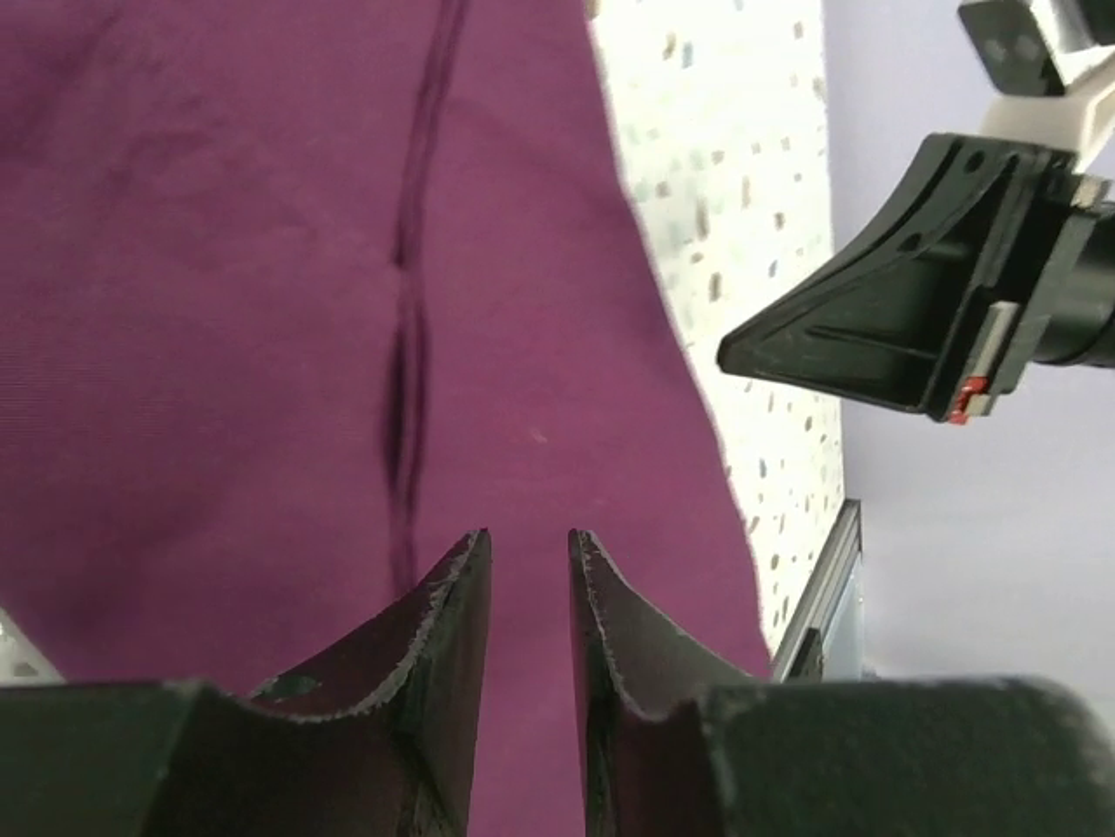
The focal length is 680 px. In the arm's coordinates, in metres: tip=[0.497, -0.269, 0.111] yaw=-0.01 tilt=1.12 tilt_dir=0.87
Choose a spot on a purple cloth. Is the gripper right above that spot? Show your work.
Purple cloth: at (269, 201)
Going straight down, the gripper lands at: (329, 496)
Offset right in the image ≈ -0.011 m
Offset up in the image ≈ 0.081 m
Image right, in the arm's axes = (cos(yaw), sin(yaw)) = (cos(-0.01), sin(-0.01)) = (1.000, -0.010)
Image up, in the arm's axes = (-sin(yaw), cos(yaw)) = (0.010, 1.000)
Move = offset right * image right + offset up * image up = -0.011 * (1.000, -0.010) + 0.081 * (0.010, 1.000) = (-0.010, 0.081) m
New position = tip + move = (0.497, -0.269) + (-0.010, 0.081) = (0.487, -0.188) m
Distance to move = sqrt((-0.010)^2 + 0.081^2) = 0.082 m
Lined up (within 0.02 m)? 0.082 >= 0.02, so no
